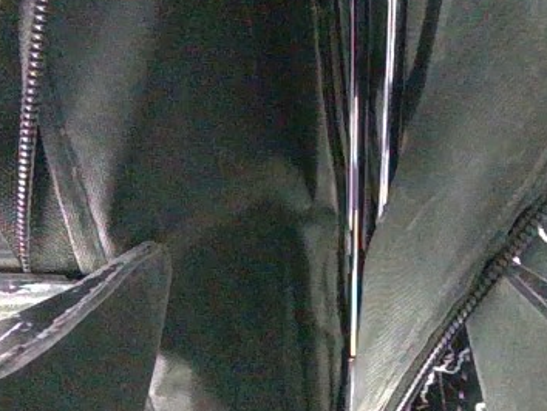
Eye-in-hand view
The spot at pixel [312, 56] has a depth from the camera of 18 cm.
From where the picture was taken, the spot at pixel [187, 17] is about 15 cm away.
The spot at pixel [311, 254] sits 19 cm from the camera.
The distance between the lens and the spot at pixel [275, 74] is 17 cm.
The spot at pixel [119, 115] lies at roughly 14 cm from the camera.
The distance from the camera to the spot at pixel [506, 44] comes out to 14 cm.
